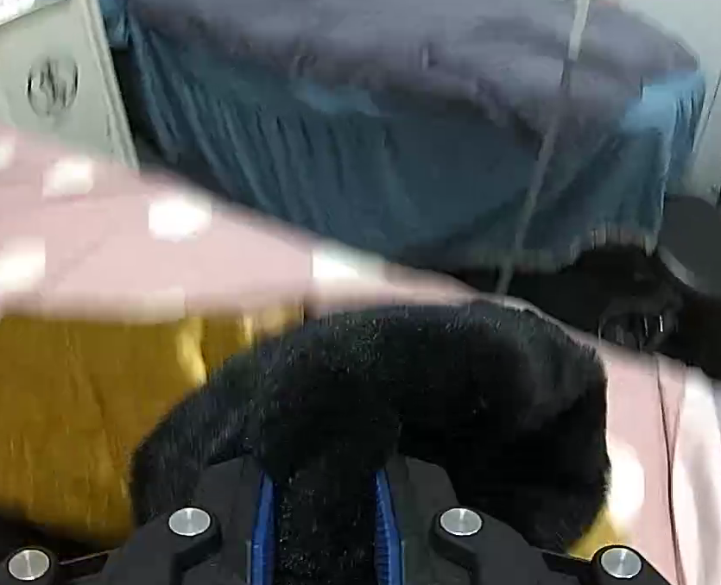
Which is closest to the camera between point x=84, y=11 and the blue-skirted treatment bed at x=407, y=88?
=> The blue-skirted treatment bed at x=407, y=88
Give the pixel coordinates of a black furry collar.
=> x=372, y=380
Give me the direct distance from point x=681, y=13 to point x=144, y=206. Give it in inches.
=> 50 inches
